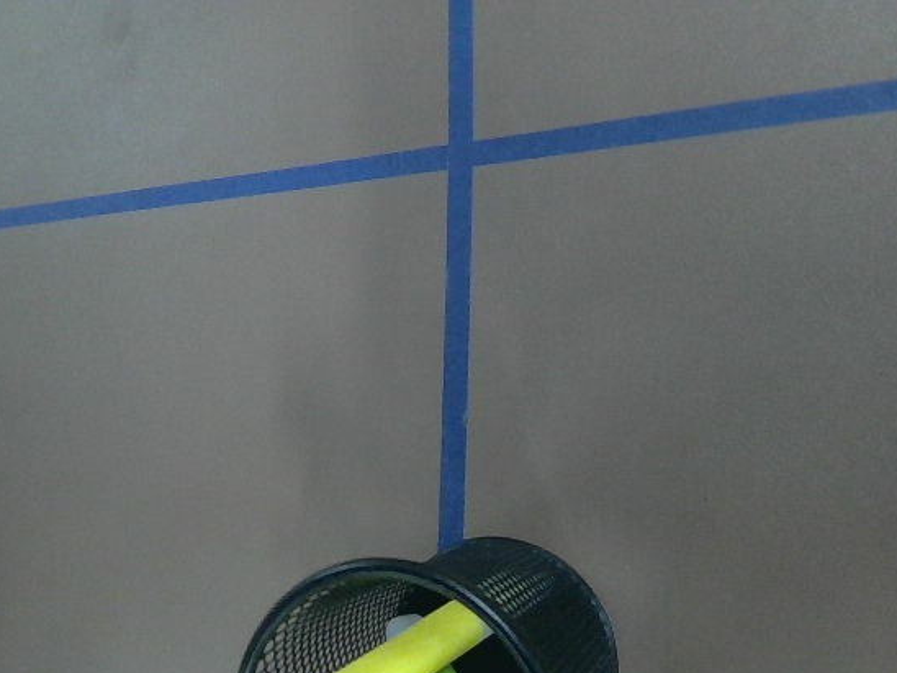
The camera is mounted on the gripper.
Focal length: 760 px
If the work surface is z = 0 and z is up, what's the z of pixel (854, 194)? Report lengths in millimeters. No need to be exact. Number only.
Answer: 0
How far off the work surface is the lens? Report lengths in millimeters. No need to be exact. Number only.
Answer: 268
